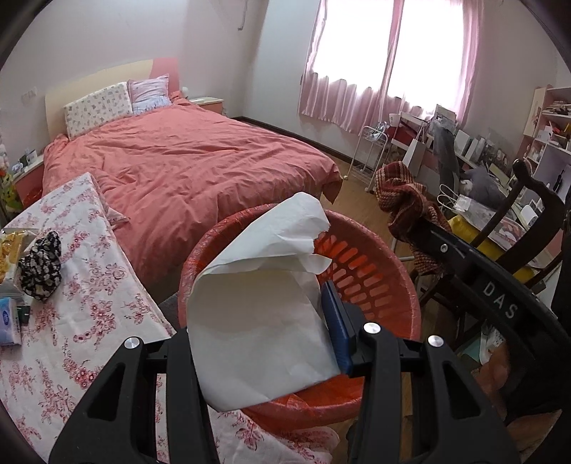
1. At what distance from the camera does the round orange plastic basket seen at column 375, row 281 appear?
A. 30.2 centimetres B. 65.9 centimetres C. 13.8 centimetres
A
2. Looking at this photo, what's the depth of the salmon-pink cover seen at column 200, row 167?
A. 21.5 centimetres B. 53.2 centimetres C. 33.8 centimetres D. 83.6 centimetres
D
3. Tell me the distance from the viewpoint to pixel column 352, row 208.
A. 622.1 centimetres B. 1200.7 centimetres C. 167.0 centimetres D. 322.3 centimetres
C
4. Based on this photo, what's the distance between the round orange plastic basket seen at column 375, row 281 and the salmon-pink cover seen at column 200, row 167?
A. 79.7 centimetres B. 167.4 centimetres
A
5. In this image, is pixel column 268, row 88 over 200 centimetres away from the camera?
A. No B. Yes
B
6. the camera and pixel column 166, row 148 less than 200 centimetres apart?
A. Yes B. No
A
